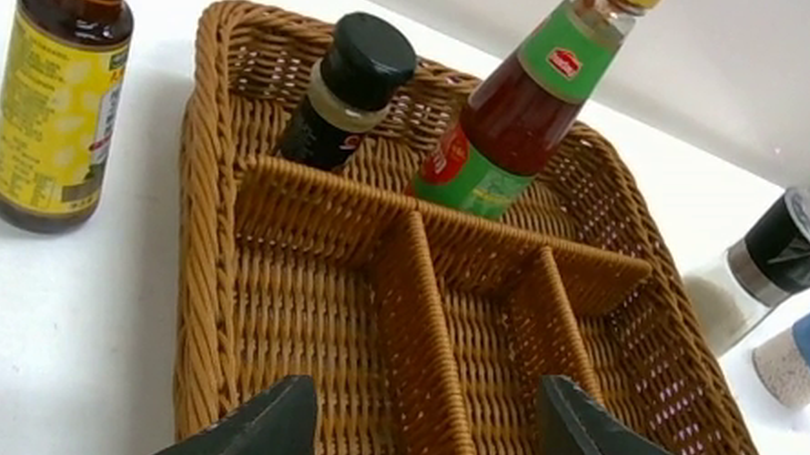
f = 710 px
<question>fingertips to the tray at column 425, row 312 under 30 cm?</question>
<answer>Yes.</answer>
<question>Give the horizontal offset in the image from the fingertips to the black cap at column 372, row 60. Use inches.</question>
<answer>1.1 in to the left.</answer>
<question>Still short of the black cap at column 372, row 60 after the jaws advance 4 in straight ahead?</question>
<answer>Yes.</answer>
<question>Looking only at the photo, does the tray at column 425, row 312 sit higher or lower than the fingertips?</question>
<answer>Higher.</answer>
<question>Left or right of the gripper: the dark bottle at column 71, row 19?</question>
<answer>Left.</answer>
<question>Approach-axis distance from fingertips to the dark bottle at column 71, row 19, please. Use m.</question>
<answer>~0.144 m.</answer>
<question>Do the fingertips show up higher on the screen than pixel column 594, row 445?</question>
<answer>Yes.</answer>
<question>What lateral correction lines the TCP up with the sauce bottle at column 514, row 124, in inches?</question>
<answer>1.5 in to the right.</answer>
